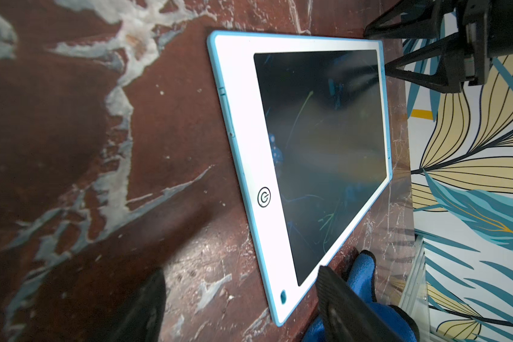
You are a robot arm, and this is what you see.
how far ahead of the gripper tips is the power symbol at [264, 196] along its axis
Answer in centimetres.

5.0

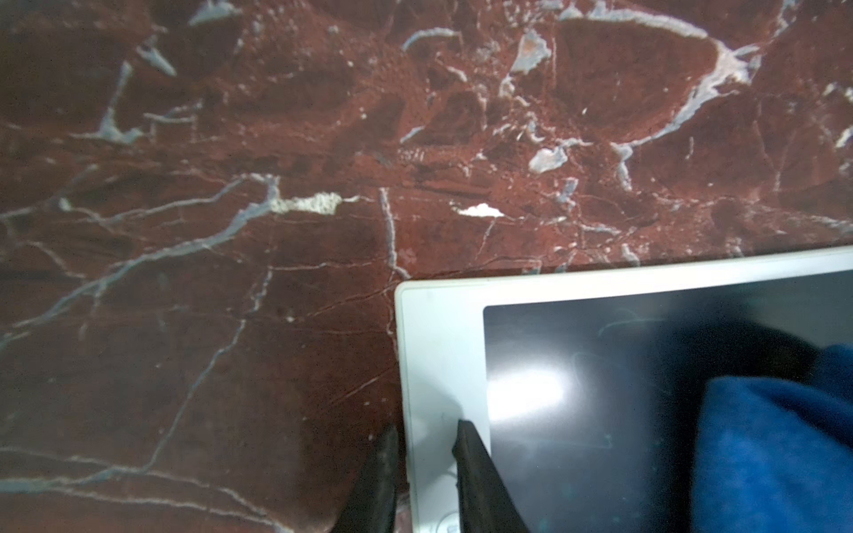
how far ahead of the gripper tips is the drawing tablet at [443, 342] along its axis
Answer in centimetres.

1.2

